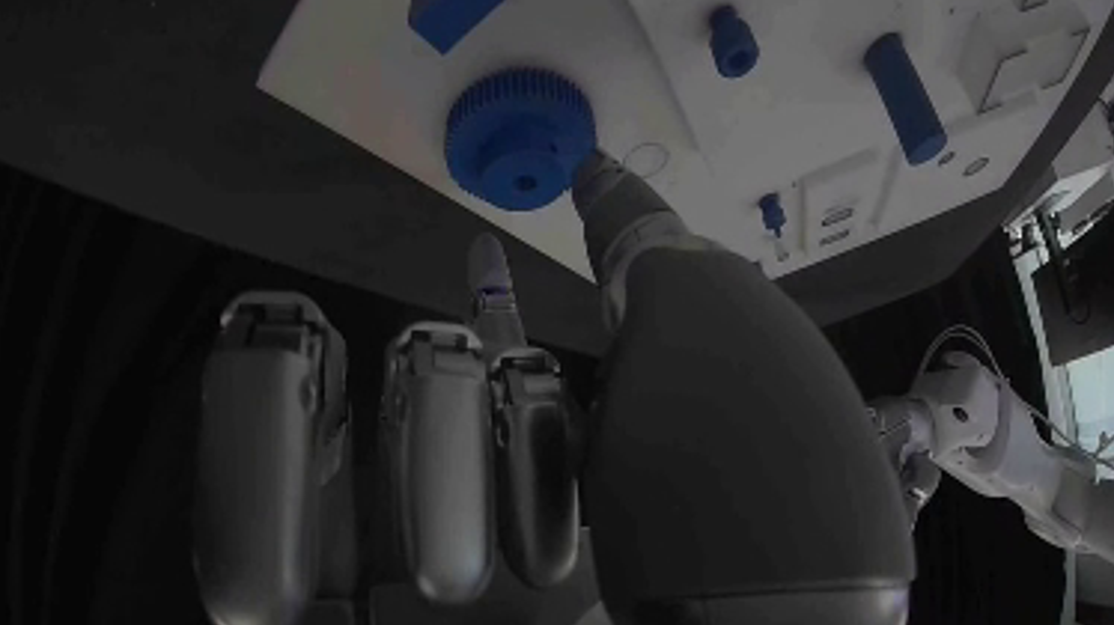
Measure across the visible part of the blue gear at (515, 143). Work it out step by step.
Actual size ~ 4.8 cm
Edge pixels: (487, 200), (550, 73)
Apparent size = sqrt((550 - 487)**2 + (200 - 73)**2) = 142 px
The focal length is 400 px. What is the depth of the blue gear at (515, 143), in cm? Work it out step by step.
Depth = focal length * actual size / apparent size = 400 * 4.8 / 142 = 13.5 cm
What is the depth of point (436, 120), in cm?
14.4
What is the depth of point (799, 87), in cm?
13.2
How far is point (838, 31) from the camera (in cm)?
10.8
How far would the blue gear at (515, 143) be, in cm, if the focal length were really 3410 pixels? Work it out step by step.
Depth = focal length * actual size / apparent size = 3410 * 4.8 / 142 = 115.3 cm
